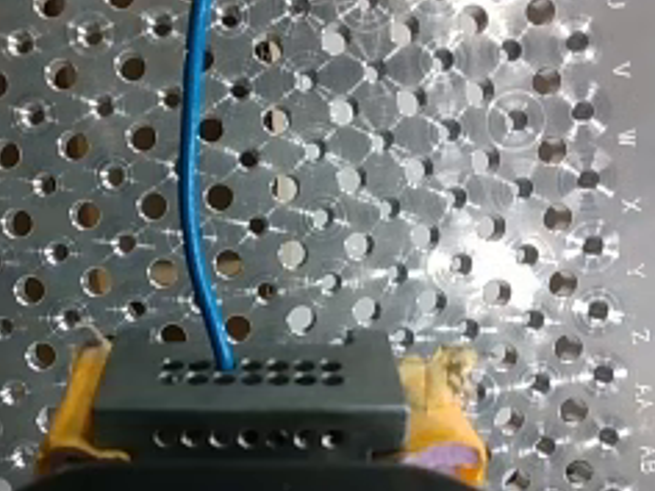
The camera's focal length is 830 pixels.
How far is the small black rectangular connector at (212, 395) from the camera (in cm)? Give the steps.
Physical size ≈ 4.1 cm
Edges: (98, 395), (403, 395)
Size in the image = 403 - 98 = 305 px
Depth = focal length * physical size / size in the image = 830 * 4.1 / 305 = 11.2 cm
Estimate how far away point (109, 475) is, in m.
0.086
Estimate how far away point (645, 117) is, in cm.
26.5
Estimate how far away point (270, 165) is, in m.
0.263
